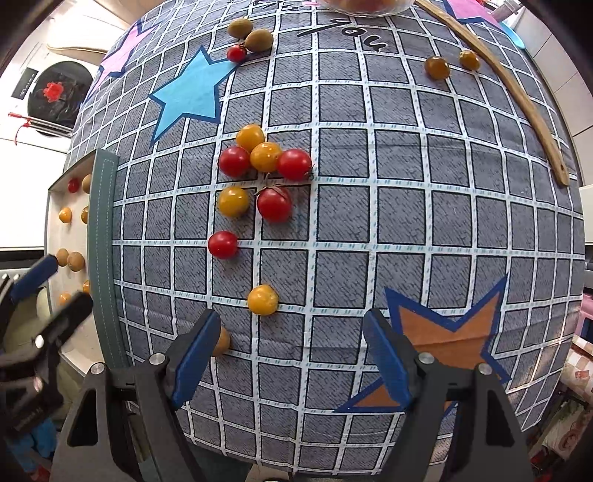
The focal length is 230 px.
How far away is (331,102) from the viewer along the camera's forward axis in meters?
0.141

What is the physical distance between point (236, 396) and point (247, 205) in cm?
15.8

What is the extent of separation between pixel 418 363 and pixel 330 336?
84 millimetres

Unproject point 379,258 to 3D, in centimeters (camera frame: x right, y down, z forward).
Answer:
(5.7, 0.4, 14.0)

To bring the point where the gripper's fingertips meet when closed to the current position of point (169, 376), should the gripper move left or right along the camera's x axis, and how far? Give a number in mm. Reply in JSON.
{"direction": "left", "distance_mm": 44}

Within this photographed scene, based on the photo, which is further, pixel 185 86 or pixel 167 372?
pixel 185 86

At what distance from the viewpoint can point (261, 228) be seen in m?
0.157

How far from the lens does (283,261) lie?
15.3cm

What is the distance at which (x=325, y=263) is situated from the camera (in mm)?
146

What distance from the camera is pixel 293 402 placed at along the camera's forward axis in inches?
6.05

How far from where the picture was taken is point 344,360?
0.476 feet

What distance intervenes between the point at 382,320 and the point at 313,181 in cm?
9.6

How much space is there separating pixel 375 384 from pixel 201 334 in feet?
0.425

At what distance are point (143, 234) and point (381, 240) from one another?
202 millimetres

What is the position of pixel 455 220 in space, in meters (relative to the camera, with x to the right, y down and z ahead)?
(0.113, -0.022, 0.126)

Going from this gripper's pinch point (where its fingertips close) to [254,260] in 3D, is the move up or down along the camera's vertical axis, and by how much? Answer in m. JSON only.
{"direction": "up", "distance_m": 0.031}

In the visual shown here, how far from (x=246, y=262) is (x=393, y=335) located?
109 mm

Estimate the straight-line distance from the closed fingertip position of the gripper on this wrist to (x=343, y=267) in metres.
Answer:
0.045

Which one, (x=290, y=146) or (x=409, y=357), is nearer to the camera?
(x=409, y=357)

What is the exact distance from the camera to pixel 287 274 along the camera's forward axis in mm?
153

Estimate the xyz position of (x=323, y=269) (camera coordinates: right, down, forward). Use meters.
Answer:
(0.021, 0.011, 0.146)

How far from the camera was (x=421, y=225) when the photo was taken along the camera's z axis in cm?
13.2

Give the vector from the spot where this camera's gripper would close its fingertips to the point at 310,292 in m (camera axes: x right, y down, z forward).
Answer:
(0.012, -0.010, 0.019)

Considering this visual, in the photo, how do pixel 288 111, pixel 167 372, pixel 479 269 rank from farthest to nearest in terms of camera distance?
1. pixel 288 111
2. pixel 479 269
3. pixel 167 372

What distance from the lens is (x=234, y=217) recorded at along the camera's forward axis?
151mm

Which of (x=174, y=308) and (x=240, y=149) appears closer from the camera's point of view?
(x=240, y=149)

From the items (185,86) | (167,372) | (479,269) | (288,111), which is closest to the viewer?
(167,372)
